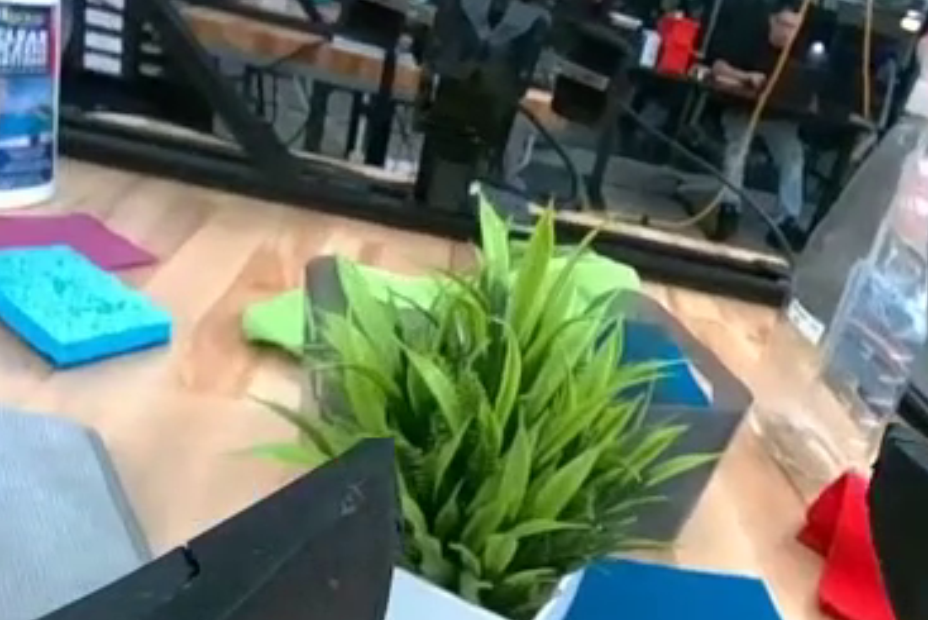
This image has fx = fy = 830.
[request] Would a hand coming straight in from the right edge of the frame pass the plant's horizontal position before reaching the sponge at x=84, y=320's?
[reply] yes
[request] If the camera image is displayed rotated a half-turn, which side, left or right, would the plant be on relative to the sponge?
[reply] left
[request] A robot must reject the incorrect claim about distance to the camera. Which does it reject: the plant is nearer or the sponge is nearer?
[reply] the sponge is nearer
